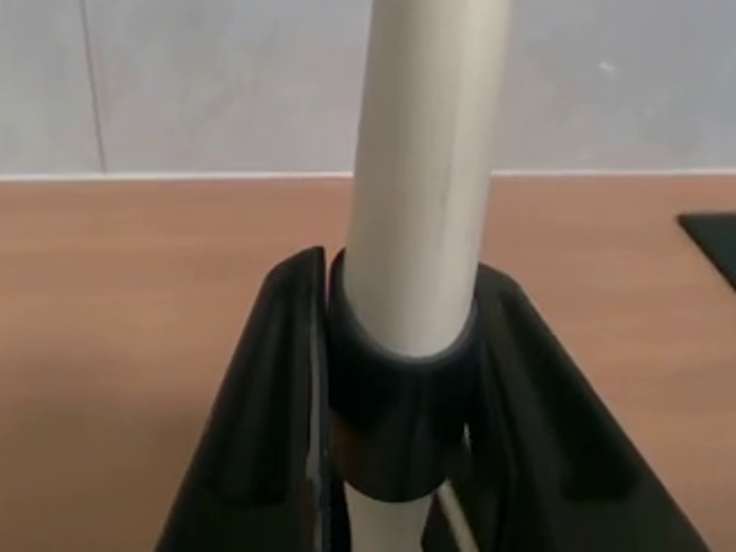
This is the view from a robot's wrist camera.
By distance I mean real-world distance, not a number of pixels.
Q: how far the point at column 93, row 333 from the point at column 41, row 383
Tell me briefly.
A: Straight line: 51 mm.
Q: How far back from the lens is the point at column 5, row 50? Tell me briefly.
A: Estimated at 547 mm.
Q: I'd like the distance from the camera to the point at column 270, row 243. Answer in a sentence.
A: I'd estimate 584 mm.
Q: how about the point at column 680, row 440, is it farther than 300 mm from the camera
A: yes
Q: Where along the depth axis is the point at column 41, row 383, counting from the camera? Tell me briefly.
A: Depth: 442 mm.
